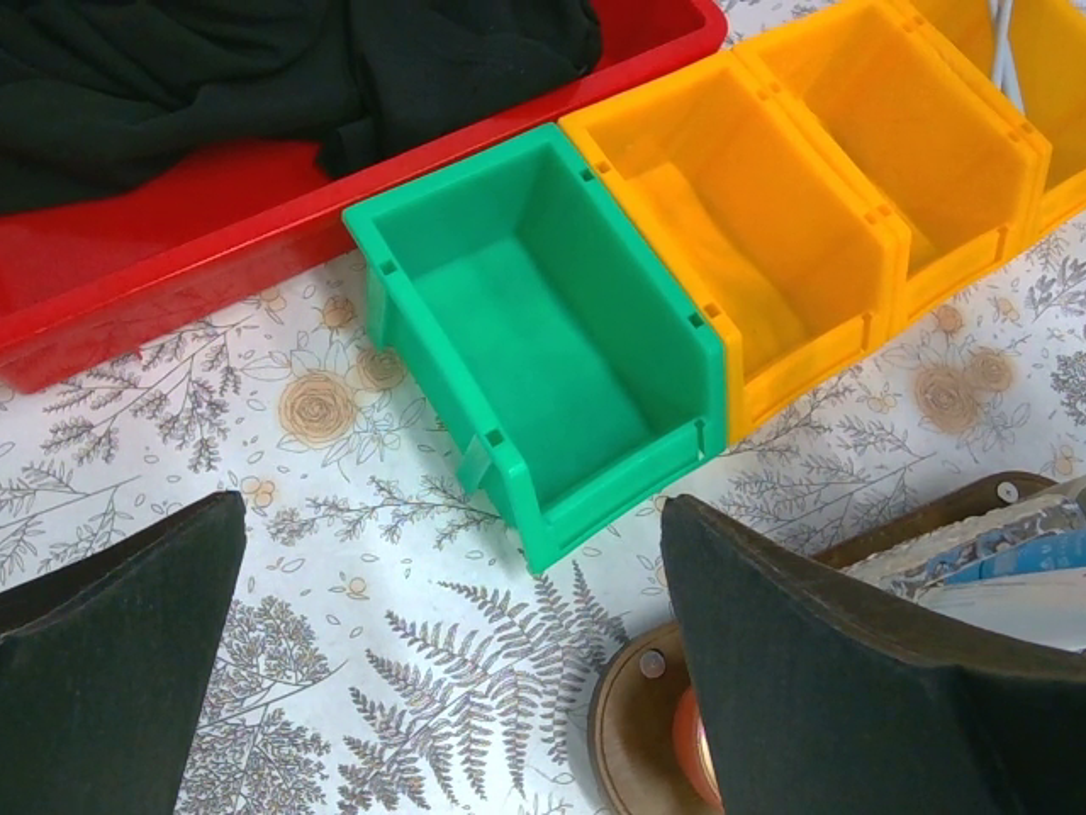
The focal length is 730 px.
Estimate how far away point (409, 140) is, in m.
0.37
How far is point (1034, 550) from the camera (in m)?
0.27
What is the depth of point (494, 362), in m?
0.40
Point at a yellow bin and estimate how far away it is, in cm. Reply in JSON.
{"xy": [778, 241], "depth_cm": 41.8}
